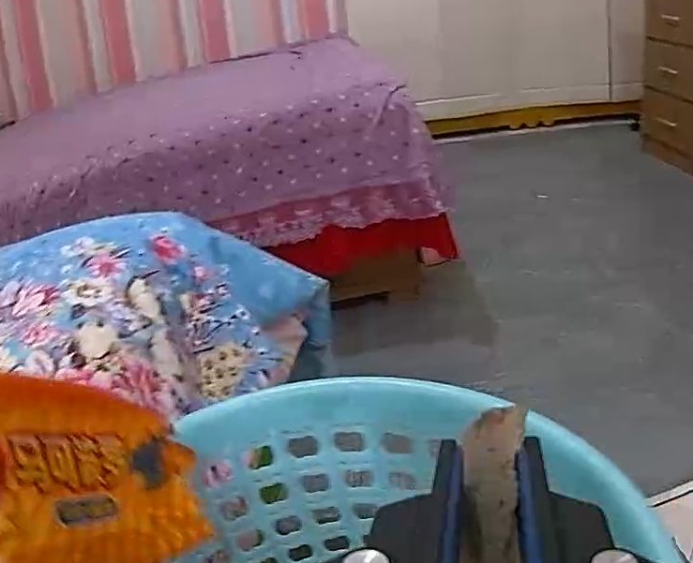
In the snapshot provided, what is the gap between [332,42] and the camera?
212.9 centimetres

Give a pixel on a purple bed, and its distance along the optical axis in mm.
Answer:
(203, 140), 1061 mm

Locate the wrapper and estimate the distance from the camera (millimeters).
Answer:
[44,496], 143 millimeters

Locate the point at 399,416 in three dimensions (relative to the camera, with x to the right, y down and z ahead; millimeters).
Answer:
(23, 62, 260)

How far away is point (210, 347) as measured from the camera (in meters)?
0.465

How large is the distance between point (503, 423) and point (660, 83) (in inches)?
84.96

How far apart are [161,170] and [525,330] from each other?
795 mm

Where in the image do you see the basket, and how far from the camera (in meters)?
(316, 430), 0.273 meters

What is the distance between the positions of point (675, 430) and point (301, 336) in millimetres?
624

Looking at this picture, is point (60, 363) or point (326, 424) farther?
point (60, 363)

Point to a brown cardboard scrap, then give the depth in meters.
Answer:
(494, 505), 0.106 meters

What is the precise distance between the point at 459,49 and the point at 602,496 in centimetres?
243.1

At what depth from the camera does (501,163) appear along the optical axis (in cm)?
210.7

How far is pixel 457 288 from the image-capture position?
4.390ft

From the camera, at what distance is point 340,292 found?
4.147 feet

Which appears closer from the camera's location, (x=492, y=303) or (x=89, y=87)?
(x=492, y=303)

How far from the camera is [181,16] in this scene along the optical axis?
271.6cm

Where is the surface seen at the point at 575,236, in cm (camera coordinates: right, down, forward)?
(61.1, -12.6, 146.8)

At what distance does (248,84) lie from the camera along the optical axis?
145.5cm

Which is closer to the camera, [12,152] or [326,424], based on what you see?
[326,424]

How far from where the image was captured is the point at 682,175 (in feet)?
5.775
